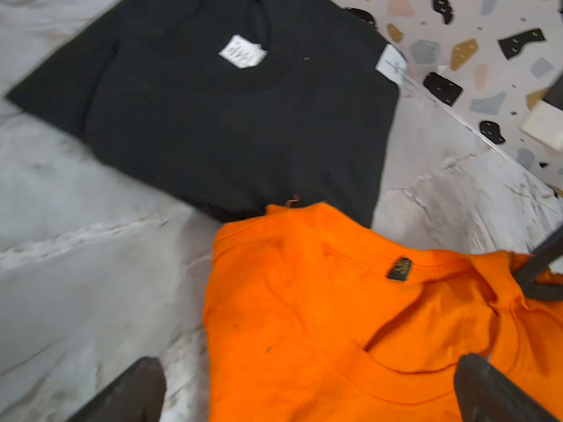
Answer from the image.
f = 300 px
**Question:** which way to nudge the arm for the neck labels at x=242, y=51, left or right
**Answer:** left

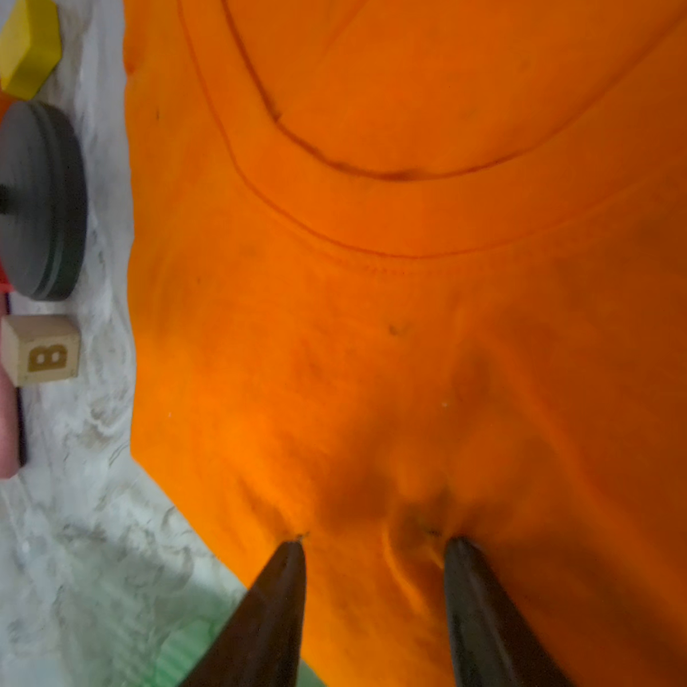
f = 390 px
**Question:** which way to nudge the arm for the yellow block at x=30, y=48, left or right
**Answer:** left

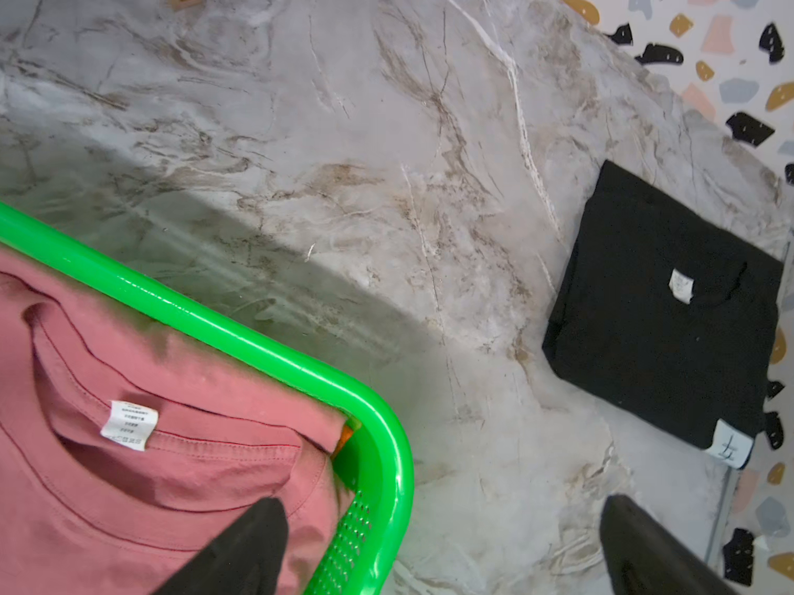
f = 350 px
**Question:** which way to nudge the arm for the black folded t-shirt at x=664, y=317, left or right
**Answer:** right

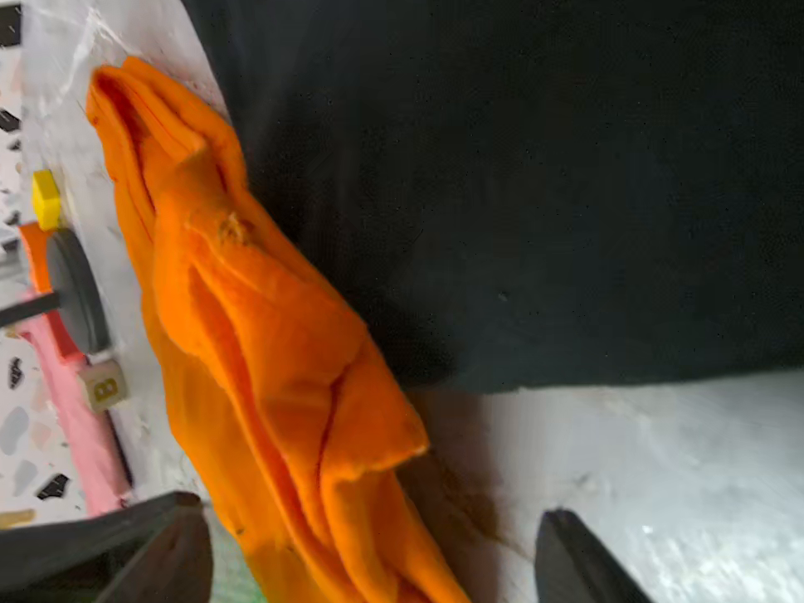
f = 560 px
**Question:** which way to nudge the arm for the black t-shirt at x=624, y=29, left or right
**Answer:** right

